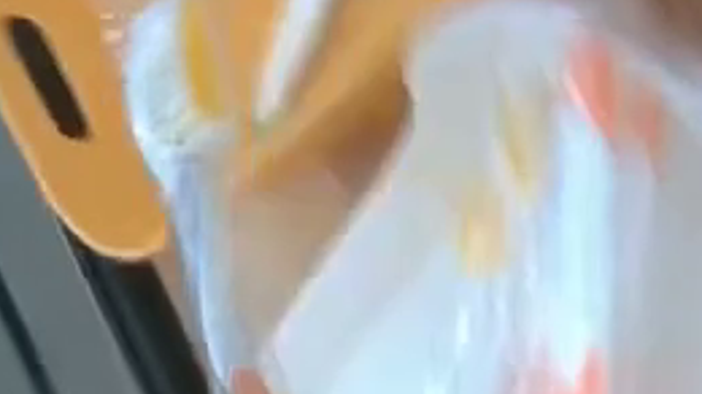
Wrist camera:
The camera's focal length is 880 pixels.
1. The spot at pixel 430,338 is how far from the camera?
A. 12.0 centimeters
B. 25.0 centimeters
B
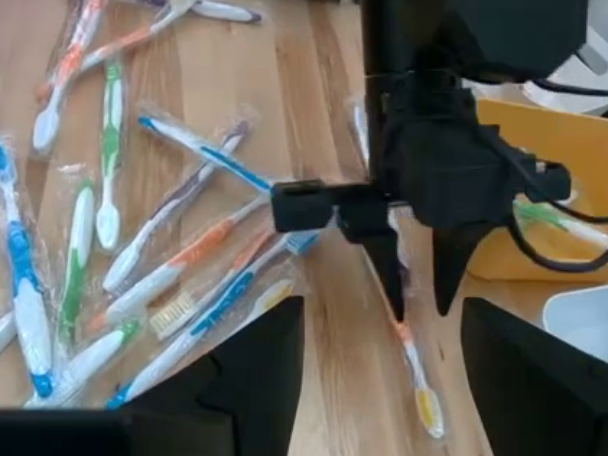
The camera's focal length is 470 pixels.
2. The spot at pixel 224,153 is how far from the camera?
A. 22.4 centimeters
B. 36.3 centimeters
B
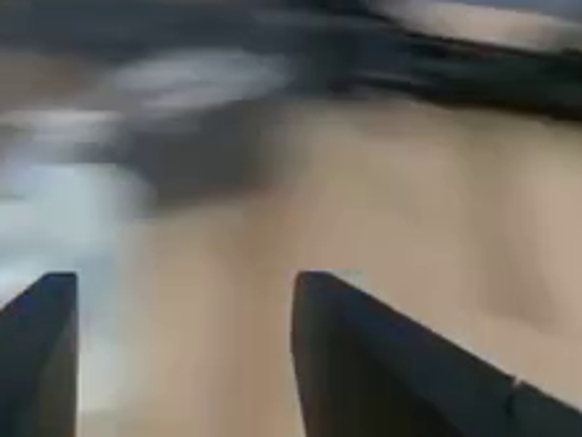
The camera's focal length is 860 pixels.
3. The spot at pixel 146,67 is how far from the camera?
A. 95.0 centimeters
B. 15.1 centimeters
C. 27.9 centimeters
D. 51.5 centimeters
D
